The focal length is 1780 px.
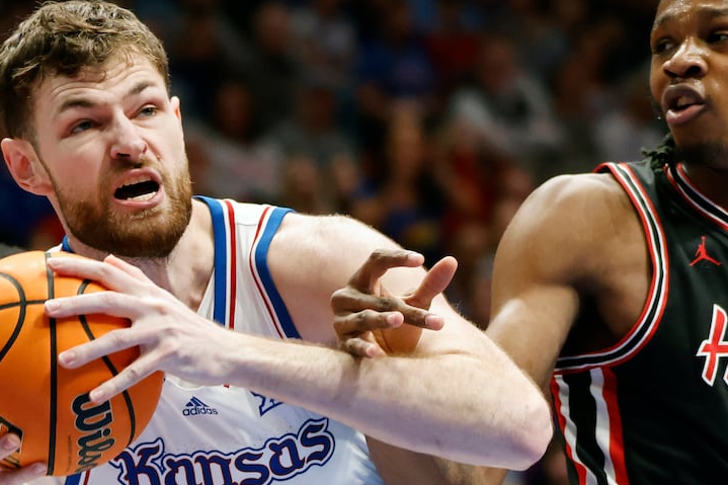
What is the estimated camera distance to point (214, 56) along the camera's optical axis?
39.9 feet

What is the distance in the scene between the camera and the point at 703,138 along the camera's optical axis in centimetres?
396

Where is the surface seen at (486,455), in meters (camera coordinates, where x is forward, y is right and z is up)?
(3.10, 0.21, -0.37)

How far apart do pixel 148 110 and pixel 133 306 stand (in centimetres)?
66

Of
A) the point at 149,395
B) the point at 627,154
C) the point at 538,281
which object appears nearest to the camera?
the point at 149,395

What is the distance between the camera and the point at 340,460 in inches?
137

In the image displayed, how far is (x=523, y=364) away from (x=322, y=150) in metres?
8.57

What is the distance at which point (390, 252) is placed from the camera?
9.90 feet

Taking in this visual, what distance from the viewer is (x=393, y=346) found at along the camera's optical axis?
3194 mm

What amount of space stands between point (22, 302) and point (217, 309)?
22.0 inches

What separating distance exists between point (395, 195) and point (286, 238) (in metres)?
7.99

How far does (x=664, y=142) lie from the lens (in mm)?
4292

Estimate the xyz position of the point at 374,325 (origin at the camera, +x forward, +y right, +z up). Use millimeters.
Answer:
(2981, 17, -139)

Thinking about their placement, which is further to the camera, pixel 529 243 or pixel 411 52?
pixel 411 52

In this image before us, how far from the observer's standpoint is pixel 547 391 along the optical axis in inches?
148

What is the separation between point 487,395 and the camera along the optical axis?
3102 mm

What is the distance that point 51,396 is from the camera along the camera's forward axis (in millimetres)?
2904

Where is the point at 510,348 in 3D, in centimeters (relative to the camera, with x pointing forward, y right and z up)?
(361, 30, -22)

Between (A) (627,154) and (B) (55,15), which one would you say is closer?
(B) (55,15)

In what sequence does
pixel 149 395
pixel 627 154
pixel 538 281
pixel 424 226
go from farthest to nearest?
pixel 627 154 → pixel 424 226 → pixel 538 281 → pixel 149 395

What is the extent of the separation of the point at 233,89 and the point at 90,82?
8.40 metres

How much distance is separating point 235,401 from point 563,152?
32.9ft

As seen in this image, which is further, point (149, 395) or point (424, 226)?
point (424, 226)
